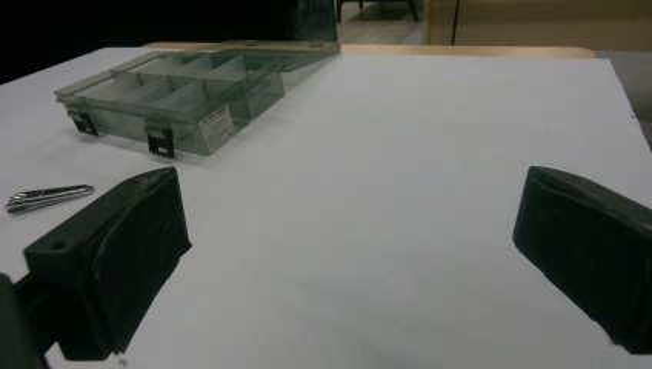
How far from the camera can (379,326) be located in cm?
15.0

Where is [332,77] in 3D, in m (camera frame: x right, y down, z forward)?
(0.009, -0.124, 0.388)

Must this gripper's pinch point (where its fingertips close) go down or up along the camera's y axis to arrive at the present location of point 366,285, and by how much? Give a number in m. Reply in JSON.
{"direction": "down", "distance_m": 0.044}

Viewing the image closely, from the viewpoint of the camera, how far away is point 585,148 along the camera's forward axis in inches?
8.94

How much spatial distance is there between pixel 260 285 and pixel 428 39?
1497 mm

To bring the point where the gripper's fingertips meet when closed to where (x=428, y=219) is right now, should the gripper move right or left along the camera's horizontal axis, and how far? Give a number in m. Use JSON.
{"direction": "right", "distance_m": 0.052}

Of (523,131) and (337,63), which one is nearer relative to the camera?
(523,131)

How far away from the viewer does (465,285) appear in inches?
6.32

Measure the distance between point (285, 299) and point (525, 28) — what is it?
55.06 inches

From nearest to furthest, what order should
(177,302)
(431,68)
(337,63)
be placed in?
(177,302)
(431,68)
(337,63)

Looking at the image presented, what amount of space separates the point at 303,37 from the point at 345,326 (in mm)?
1789

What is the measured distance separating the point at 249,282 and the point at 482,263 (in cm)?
12.0

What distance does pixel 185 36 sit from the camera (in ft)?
3.416

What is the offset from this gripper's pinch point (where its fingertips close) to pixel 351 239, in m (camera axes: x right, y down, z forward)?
(0.006, 0.025, 0.079)

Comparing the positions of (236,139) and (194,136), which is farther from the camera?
(236,139)

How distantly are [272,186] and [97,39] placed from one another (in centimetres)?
81.4

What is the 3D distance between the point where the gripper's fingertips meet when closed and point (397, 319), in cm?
7.1

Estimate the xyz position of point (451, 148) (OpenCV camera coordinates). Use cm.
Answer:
(9.2, -2.6, 24.3)

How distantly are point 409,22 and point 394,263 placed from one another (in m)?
3.076

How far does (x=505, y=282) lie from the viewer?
159 millimetres

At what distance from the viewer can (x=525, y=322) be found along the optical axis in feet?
0.471

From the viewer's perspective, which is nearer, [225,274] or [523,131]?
[225,274]

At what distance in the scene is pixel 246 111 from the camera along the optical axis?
0.313 meters

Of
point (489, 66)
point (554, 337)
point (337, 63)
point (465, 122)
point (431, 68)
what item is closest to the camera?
point (554, 337)

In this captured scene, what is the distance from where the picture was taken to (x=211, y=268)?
0.613ft

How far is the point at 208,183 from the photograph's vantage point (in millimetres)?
248

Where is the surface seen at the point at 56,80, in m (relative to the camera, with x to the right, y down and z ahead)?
(-0.430, -0.166, 0.530)
